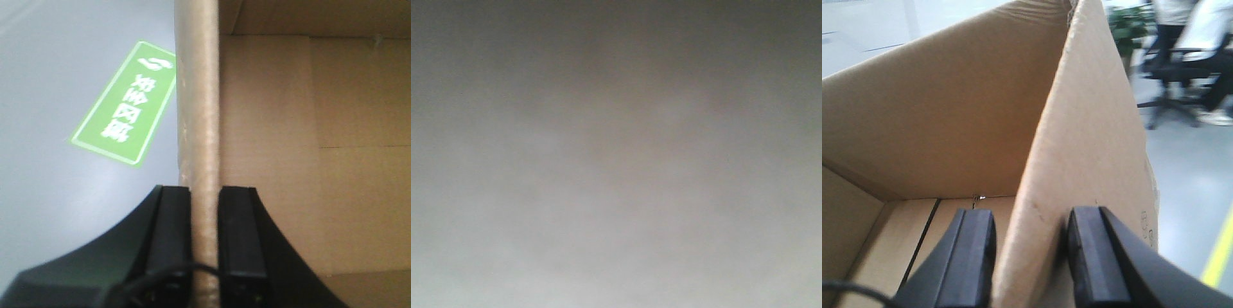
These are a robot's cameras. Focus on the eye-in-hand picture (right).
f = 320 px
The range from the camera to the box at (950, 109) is 271 millimetres.
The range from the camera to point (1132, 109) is 249 millimetres.
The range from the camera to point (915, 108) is 277 millimetres.
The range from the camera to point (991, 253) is 87 millimetres.
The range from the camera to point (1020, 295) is 86 millimetres.
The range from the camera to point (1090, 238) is 88 millimetres.
